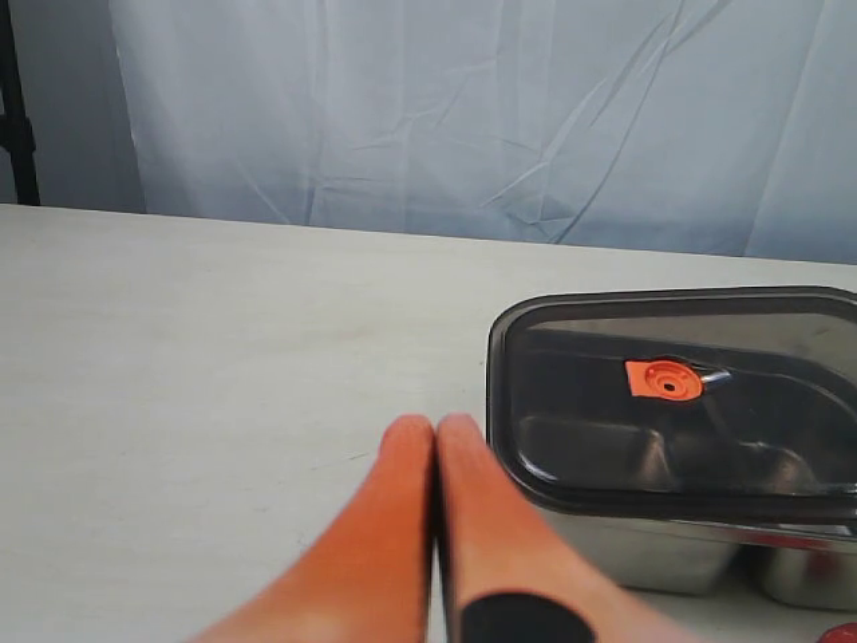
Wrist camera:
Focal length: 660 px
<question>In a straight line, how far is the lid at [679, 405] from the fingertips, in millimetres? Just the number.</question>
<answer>256</answer>
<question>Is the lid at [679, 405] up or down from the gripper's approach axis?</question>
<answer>down</answer>
